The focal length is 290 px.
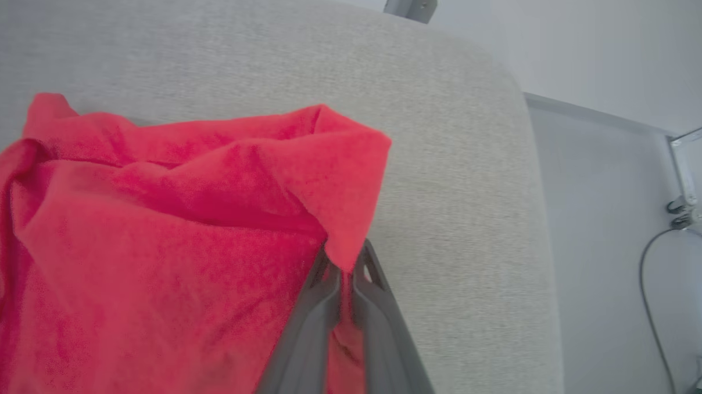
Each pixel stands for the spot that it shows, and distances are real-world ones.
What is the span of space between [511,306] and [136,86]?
12.84 inches

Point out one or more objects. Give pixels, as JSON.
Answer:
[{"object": "metal frame leg", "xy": [683, 171]}, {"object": "cable", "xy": [645, 299]}, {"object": "red garment", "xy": [146, 230]}]

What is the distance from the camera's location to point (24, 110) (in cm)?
17.4

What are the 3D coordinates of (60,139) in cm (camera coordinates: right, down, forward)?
(-16.4, -3.2, 15.2)

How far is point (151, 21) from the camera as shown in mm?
224

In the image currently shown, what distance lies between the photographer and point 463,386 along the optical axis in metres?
0.200

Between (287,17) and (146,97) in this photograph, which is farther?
(287,17)

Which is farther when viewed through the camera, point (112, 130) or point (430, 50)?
point (430, 50)

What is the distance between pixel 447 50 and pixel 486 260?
226 millimetres

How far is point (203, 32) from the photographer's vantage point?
0.767 ft

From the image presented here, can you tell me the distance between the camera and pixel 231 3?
0.842 ft

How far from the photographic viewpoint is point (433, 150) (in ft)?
0.854

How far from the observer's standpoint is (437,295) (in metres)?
0.217

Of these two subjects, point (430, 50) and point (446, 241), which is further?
point (430, 50)

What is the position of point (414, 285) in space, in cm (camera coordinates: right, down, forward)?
(4.6, 6.5, 21.4)

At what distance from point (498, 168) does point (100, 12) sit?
0.364 meters

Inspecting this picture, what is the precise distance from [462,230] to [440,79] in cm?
15.7

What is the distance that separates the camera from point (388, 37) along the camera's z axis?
0.976ft
